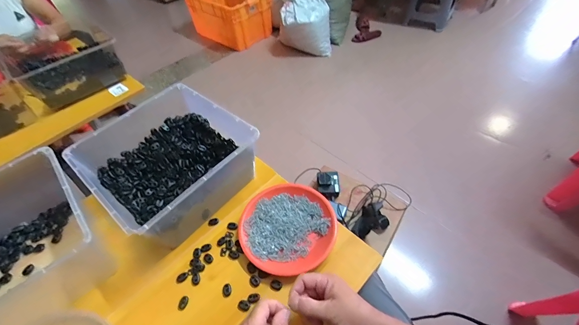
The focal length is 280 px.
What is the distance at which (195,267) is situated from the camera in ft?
1.78

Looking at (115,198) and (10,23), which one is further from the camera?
(10,23)

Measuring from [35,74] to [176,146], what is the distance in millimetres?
727

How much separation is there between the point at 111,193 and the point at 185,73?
159.8cm

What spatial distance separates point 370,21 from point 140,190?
2029 mm

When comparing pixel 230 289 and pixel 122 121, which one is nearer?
pixel 230 289

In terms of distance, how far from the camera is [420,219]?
1.15 meters

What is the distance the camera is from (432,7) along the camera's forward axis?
2.04m

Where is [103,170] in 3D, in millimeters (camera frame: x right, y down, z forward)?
(-417, 17, 621)

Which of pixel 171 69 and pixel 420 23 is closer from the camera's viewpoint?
pixel 171 69

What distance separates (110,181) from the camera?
60.7 cm

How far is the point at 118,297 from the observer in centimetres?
51.9

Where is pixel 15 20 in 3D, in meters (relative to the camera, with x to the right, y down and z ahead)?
(-1.149, -0.598, 1.164)

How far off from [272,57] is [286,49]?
23.1 centimetres

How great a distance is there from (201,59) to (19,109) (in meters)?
1.25

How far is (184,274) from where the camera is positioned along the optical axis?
534 millimetres

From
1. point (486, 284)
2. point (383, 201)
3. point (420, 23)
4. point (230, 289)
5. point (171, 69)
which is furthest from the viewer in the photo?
point (420, 23)

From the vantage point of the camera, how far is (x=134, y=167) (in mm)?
648

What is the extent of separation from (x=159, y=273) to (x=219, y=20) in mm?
1841

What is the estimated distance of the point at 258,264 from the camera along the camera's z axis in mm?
520

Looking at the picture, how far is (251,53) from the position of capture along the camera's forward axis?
6.156ft

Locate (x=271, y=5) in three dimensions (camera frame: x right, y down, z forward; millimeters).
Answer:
(-128, -1146, 2028)

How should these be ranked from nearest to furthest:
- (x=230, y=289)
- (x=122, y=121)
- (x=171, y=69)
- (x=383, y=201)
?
(x=230, y=289) → (x=122, y=121) → (x=383, y=201) → (x=171, y=69)
